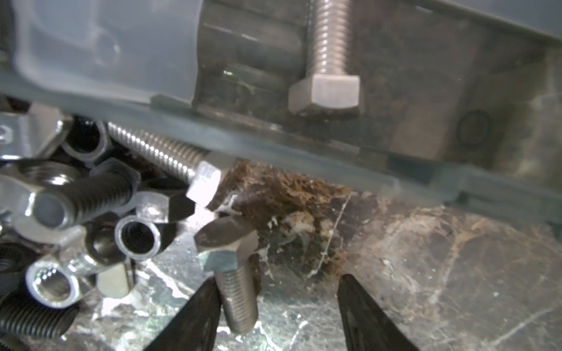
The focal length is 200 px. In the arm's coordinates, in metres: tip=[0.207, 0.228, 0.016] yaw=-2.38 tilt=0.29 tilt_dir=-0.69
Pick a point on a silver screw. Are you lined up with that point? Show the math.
Silver screw: pixel (237, 292)
Going straight down, the gripper lands at: (278, 276)
Gap right in the picture ≈ -0.017 m
Gap up in the picture ≈ 0.005 m (as if seen from straight overhead; perspective puts the point's pixel below the landing spot)
Picture right, in the arm's axes = (cos(yaw), sin(yaw)) = (cos(-2.38), sin(-2.38)) = (-0.724, -0.690)
Picture up, in the arm's axes = (-sin(yaw), cos(yaw)) = (0.690, -0.724)
Move = gap right × picture right + gap up × picture up = -0.017 × (-0.724, -0.690) + 0.005 × (0.690, -0.724) = (0.016, 0.008) m
Target = tip + move = (0.207, 0.228) + (0.016, 0.008) = (0.223, 0.236) m
Length of the move = √(0.016² + 0.008²) = 0.018 m
Lined up (within 0.02 m)? 0.018 < 0.02, so yes
